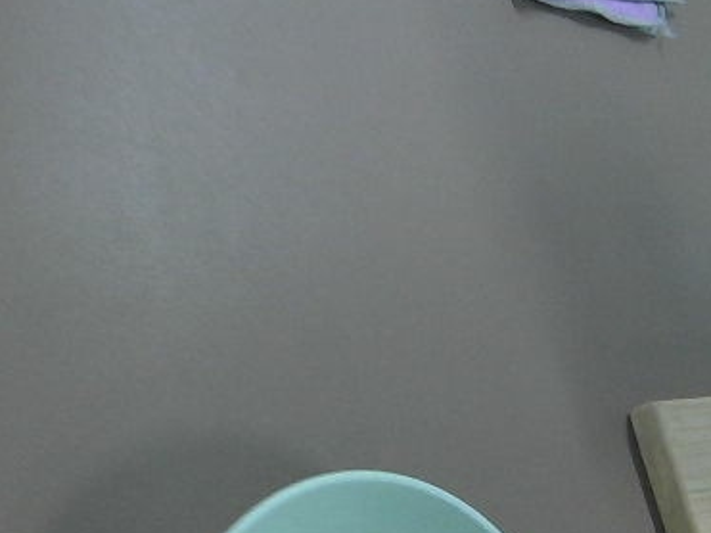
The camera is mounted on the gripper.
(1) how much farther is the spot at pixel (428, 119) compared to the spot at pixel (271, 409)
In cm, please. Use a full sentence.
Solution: With the spot at pixel (271, 409) set to zero depth, the spot at pixel (428, 119) sits at 10.3 centimeters.
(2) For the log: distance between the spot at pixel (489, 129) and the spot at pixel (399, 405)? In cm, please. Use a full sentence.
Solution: The distance of the spot at pixel (489, 129) from the spot at pixel (399, 405) is about 16.3 centimeters.
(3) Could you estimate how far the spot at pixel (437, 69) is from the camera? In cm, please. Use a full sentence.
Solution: Relative to the camera, the spot at pixel (437, 69) sits at a depth of 45.2 centimeters.
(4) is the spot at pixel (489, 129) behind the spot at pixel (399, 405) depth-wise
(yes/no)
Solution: Yes.
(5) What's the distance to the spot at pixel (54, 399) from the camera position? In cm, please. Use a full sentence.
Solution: The camera is separated from the spot at pixel (54, 399) by 29.3 centimeters.
